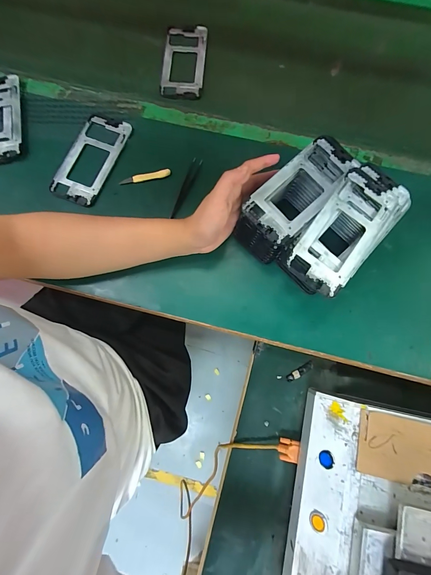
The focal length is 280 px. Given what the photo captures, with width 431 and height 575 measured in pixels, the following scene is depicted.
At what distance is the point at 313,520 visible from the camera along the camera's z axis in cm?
37.8

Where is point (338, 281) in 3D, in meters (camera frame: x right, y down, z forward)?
(0.149, -0.007, 0.332)

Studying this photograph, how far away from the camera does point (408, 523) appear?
32.0 centimetres

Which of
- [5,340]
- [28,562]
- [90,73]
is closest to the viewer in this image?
[28,562]

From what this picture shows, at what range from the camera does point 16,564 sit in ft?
0.500

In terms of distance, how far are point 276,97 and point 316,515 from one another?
71.1cm

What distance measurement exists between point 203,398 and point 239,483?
1.989ft

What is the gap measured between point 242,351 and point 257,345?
61.2 centimetres

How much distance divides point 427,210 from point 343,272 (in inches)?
8.45

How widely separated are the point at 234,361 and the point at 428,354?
2.577 ft

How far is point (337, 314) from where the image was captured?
1.271ft

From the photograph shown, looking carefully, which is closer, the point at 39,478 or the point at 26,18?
the point at 39,478

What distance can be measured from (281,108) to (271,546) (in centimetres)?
79.7

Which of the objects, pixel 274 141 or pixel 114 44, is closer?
pixel 274 141

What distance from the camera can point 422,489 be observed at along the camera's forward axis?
1.193 ft

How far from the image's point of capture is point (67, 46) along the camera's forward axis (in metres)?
0.532

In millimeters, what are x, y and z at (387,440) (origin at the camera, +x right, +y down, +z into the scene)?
(232, 207, 372)

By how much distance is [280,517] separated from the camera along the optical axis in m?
0.468

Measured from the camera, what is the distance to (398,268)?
1.331 feet

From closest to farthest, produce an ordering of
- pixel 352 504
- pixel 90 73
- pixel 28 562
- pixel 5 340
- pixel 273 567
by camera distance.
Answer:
1. pixel 28 562
2. pixel 5 340
3. pixel 352 504
4. pixel 273 567
5. pixel 90 73

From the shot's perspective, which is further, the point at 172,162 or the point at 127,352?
the point at 127,352

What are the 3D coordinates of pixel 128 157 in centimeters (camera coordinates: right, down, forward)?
(-14.0, -21.0, 44.4)

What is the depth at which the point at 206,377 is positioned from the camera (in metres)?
1.091
